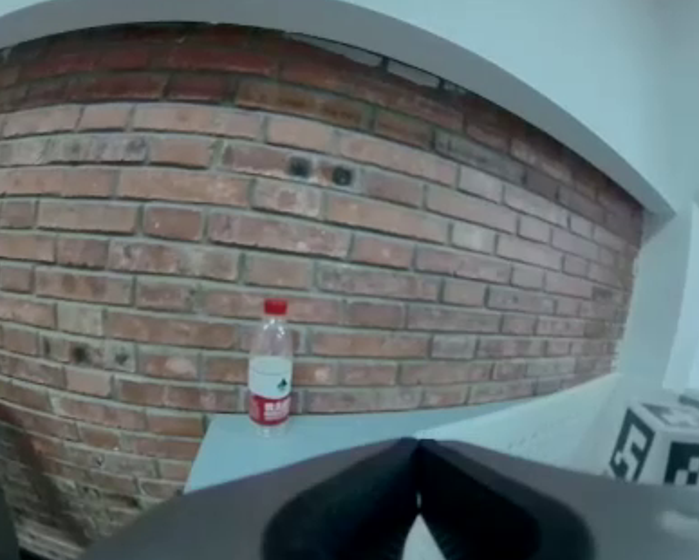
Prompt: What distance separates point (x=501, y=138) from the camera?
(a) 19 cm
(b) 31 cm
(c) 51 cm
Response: (c) 51 cm

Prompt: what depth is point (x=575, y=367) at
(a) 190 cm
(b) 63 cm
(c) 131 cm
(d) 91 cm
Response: (b) 63 cm

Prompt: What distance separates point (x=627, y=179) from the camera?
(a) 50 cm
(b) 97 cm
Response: (a) 50 cm

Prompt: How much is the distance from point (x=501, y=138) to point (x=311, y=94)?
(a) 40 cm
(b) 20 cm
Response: (a) 40 cm

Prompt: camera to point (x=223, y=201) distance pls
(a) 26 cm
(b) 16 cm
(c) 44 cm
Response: (c) 44 cm

